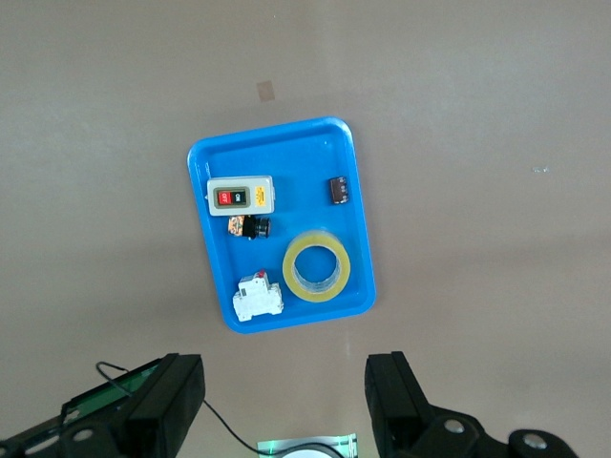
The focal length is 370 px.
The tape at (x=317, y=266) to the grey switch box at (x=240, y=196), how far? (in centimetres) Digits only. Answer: 18.7
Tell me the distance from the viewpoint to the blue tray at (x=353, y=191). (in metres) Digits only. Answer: 0.599
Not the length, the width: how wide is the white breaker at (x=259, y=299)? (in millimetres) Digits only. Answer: 80
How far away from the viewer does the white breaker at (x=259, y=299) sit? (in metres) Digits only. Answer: 0.621
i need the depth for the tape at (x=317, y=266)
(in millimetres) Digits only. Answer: 653
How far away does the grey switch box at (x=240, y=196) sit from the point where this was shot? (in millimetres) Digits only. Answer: 571
